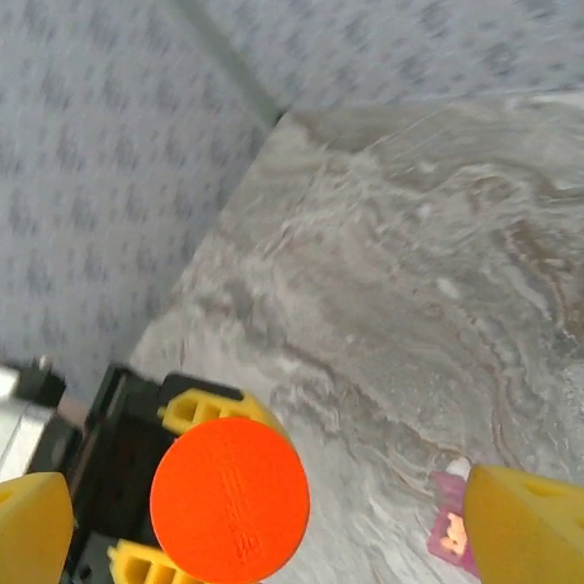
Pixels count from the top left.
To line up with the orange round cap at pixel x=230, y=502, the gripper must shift left.
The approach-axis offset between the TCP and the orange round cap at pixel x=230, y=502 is 43 mm.
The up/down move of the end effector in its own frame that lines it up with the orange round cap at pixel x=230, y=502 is 48 mm down.
